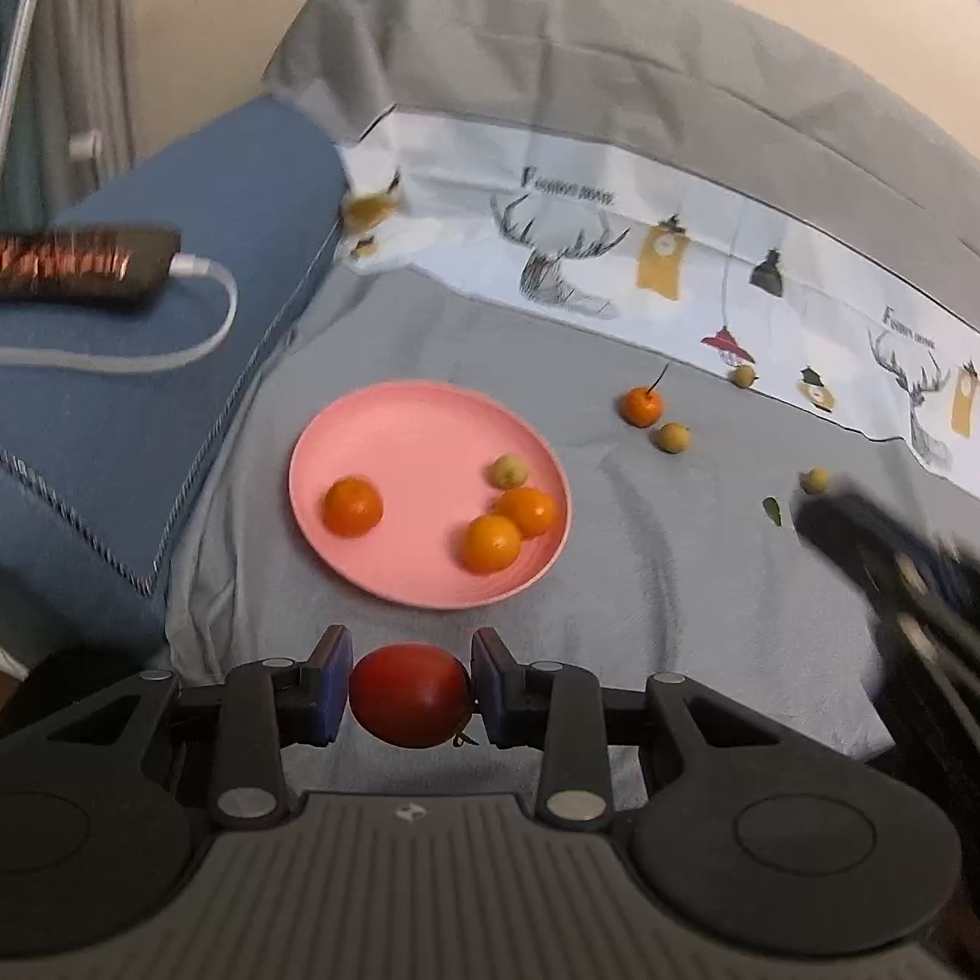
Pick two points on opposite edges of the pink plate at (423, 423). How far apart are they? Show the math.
Actual span: about 20.2 cm
Opposite edges: (289, 495), (568, 495)
Span in the image = 568 - 289 = 279 px
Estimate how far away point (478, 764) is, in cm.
30.5
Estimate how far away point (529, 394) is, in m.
0.51
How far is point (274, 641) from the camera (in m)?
0.33
